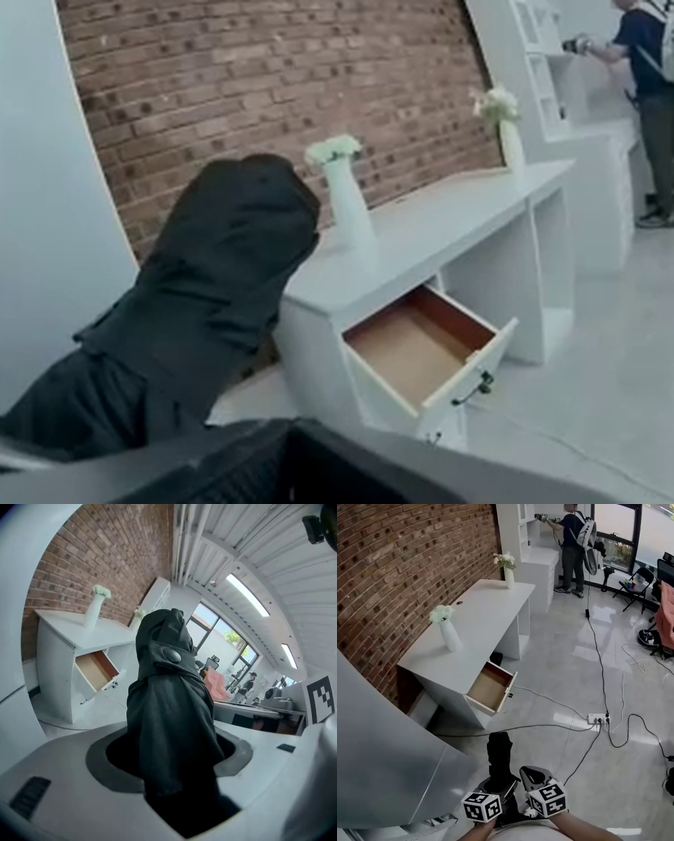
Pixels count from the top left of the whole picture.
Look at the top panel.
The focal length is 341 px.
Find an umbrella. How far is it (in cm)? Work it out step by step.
Location: (186, 299)
Endpoints: (130, 288), (238, 378)
Span in pixels = sqrt((238 - 130)^2 + (378 - 288)^2) = 141 px
Real span ≈ 5.8 cm
Distance = focal length * real span / span in pixels = 341 * 5.8 / 141 = 14.0 cm
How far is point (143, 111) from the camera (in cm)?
96.0
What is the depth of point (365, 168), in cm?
137.7
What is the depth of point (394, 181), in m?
1.457
